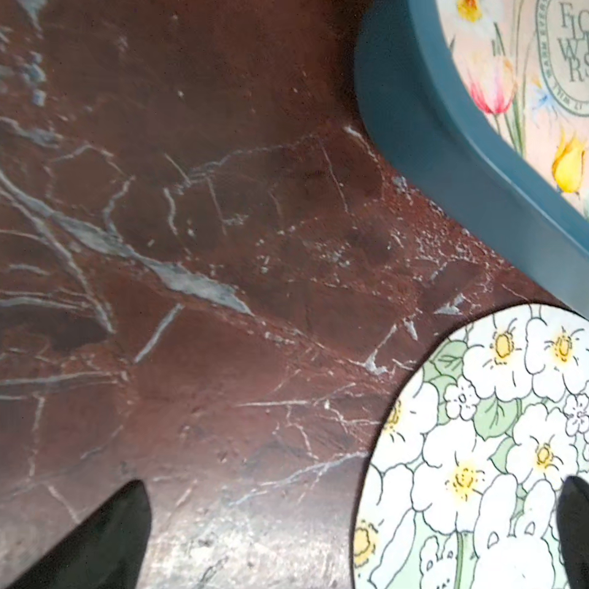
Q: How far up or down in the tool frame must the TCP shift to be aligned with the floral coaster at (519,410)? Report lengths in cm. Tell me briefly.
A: It's 6.0 centimeters down in the gripper's frame.
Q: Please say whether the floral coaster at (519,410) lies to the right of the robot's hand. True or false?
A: True
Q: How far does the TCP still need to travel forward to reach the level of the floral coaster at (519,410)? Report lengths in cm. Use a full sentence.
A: The approach-axis offset between the TCP and the floral coaster at (519,410) is 8.2 centimeters.
